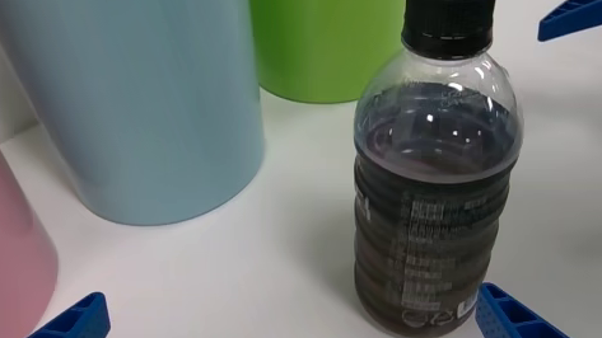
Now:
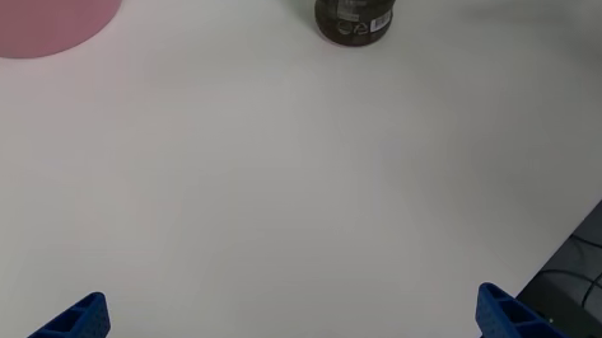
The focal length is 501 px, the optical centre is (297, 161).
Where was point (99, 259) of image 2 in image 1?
out of view
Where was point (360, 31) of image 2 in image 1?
[442, 320]
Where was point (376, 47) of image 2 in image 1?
[465, 335]
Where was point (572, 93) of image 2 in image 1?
out of view
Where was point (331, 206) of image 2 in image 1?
out of view
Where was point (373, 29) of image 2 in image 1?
[461, 314]
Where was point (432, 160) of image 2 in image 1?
out of view
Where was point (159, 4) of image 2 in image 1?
[111, 289]
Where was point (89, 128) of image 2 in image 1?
out of view
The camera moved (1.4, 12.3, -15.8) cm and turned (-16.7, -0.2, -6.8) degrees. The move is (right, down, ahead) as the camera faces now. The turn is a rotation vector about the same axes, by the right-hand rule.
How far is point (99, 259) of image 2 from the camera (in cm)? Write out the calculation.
In image 1: out of view, so can't triangulate
Depth by eye ≈ 33.3 cm
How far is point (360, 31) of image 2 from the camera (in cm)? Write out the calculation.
In image 1: (442, 320)
Lens distortion: small
Without the rotation = (442, 320) rotated by (16.7, 0.2, 6.8) degrees = (426, 184)
Shift in y = 184 − 31 = 153 px
Pixels from centre = 184 − 161 = 23 px
Depth = (focal length × move down − pixels from centre × move ahead) / shift = (501 × 12.3 − 23 × (-15.8)) / 153 = (6162.3 − (-363.4)) / 153 = 6525.7 / 153 = 42.7 cm
